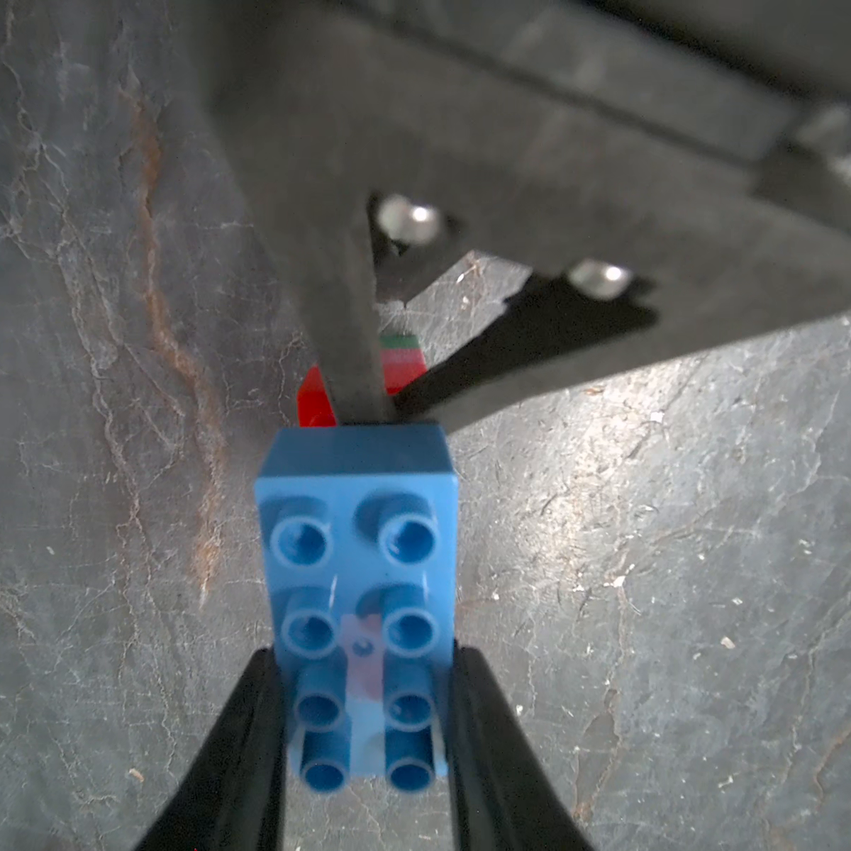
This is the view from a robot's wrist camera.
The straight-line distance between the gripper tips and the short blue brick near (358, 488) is 4.5 centimetres.
